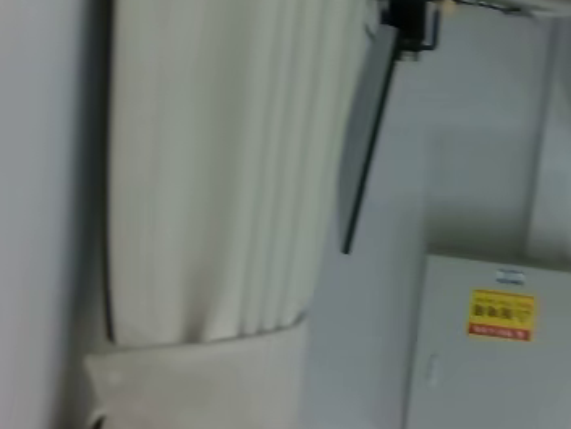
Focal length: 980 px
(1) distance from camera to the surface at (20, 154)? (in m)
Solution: About 0.62 meters.
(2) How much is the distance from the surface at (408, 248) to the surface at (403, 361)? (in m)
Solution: About 0.39 meters.
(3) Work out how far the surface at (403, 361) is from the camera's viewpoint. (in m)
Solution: About 3.31 meters.
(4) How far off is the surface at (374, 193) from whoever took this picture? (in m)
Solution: About 3.21 meters.
